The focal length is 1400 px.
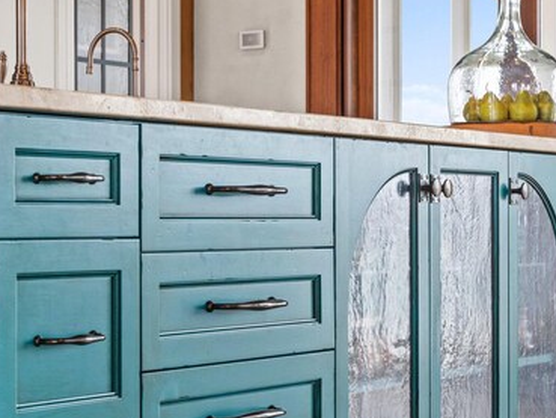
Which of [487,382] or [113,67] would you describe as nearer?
[487,382]

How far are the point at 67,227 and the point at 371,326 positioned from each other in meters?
0.74

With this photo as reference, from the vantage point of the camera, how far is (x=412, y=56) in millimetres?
5655

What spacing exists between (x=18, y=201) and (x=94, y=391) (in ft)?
0.91

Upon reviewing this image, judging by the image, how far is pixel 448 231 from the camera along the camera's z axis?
2591 millimetres

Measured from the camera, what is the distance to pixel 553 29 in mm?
5217

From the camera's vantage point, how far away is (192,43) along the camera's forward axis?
6.03 meters

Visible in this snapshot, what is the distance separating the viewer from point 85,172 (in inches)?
72.7

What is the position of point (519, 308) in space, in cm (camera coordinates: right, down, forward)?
(49, 20, 281)

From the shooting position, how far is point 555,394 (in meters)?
2.92

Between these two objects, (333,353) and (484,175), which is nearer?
(333,353)

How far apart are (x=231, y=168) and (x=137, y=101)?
24 cm

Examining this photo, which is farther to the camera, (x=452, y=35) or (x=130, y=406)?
(x=452, y=35)

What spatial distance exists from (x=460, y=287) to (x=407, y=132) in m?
0.36

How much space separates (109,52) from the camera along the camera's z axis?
18.1ft

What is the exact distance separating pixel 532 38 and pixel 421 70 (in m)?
0.63

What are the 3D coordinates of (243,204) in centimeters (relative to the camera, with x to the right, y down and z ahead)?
(-5, -1, 210)

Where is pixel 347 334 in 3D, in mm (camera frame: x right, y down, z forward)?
(114, 206, 2311)

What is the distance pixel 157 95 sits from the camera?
5880mm

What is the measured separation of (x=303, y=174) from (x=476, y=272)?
23.3 inches

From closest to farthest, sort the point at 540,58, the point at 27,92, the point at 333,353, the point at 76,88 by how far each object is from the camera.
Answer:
the point at 27,92 < the point at 333,353 < the point at 540,58 < the point at 76,88

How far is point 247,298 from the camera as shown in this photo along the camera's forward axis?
6.94ft

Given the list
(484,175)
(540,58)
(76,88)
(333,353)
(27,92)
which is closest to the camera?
(27,92)
